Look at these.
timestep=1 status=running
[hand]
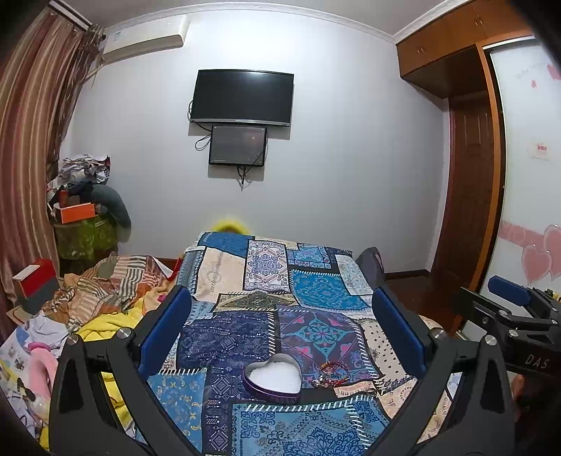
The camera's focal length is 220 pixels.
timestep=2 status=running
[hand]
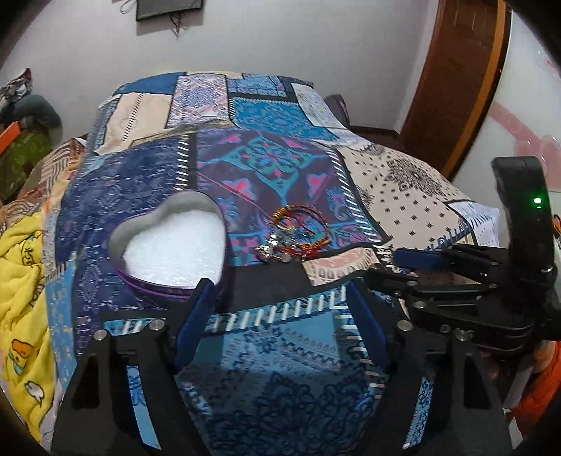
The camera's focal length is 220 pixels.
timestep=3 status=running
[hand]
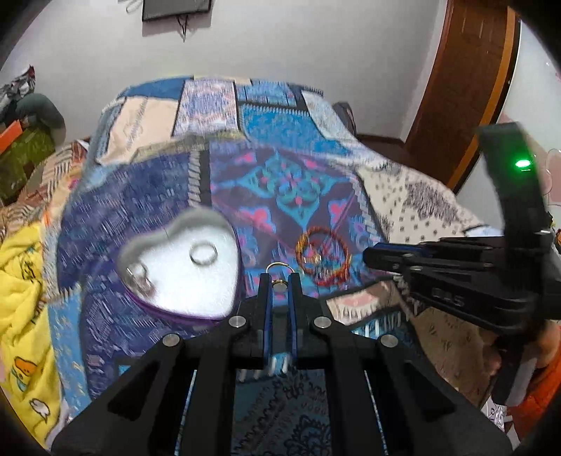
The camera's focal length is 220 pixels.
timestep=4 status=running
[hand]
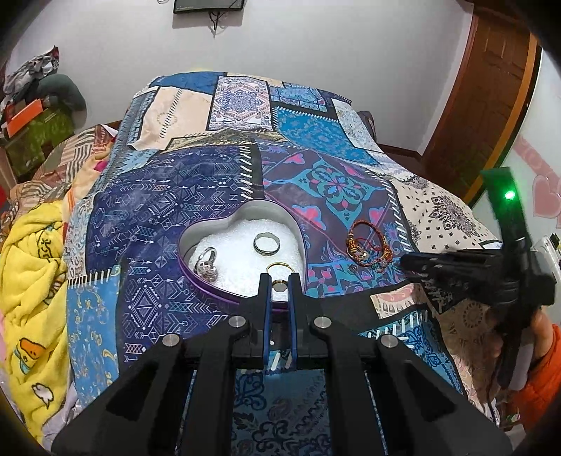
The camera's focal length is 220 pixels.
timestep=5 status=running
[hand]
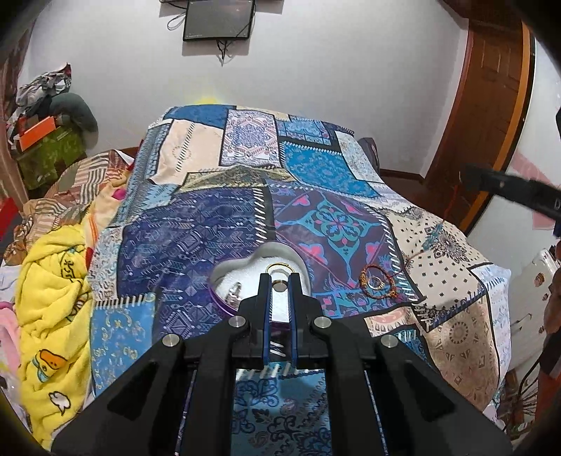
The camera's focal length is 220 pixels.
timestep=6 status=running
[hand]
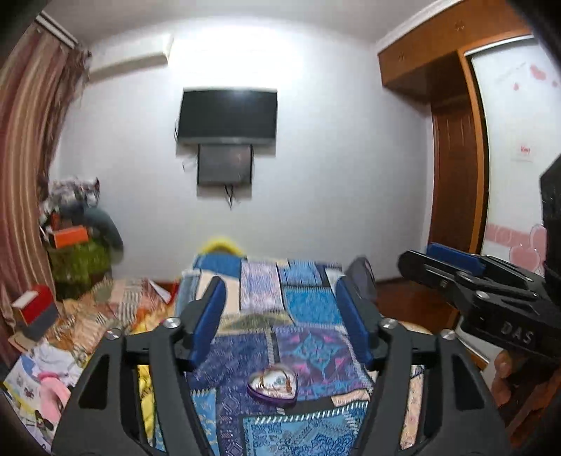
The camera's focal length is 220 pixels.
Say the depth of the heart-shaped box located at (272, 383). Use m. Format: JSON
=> {"answer_m": 0.34}
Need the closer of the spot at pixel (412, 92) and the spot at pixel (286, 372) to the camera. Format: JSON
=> {"answer": "spot at pixel (286, 372)"}
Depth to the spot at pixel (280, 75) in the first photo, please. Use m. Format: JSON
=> {"answer_m": 1.32}
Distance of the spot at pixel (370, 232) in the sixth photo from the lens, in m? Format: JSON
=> {"answer_m": 1.88}
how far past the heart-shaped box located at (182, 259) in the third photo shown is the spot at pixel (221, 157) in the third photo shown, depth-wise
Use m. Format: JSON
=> {"answer_m": 0.10}
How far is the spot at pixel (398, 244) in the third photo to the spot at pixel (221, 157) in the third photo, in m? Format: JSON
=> {"answer_m": 0.22}
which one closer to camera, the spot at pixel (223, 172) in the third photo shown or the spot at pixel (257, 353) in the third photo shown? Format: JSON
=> {"answer": "spot at pixel (257, 353) in the third photo shown"}
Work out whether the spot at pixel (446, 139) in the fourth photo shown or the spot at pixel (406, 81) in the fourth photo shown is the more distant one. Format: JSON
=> {"answer": "spot at pixel (446, 139) in the fourth photo shown"}
